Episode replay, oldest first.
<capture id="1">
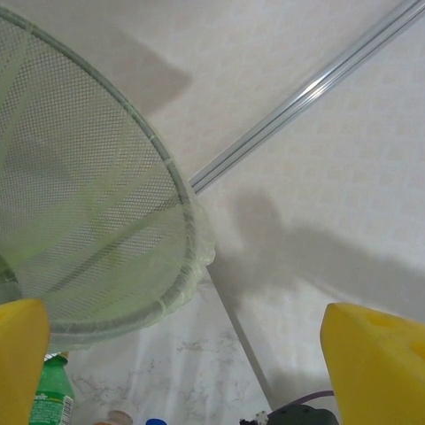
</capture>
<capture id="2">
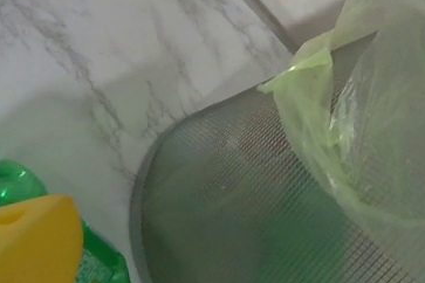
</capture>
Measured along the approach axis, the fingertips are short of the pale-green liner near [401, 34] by 13.0 cm.
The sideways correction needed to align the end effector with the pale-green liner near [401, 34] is 6.3 cm right.
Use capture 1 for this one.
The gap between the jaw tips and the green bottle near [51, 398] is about 32.6 cm.
